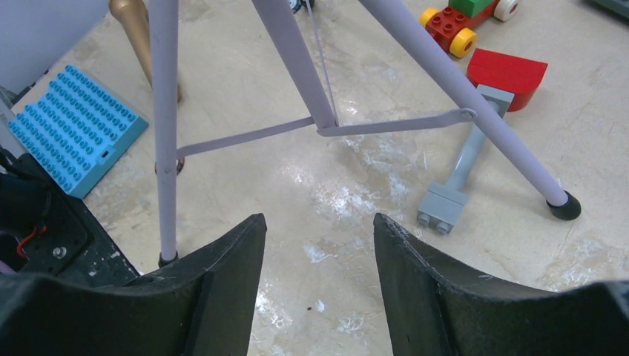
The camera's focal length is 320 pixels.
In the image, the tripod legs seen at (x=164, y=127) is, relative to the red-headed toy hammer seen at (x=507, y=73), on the left.
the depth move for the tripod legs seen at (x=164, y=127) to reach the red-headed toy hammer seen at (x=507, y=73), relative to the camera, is farther
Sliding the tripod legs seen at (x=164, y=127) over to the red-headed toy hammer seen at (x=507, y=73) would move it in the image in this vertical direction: up.
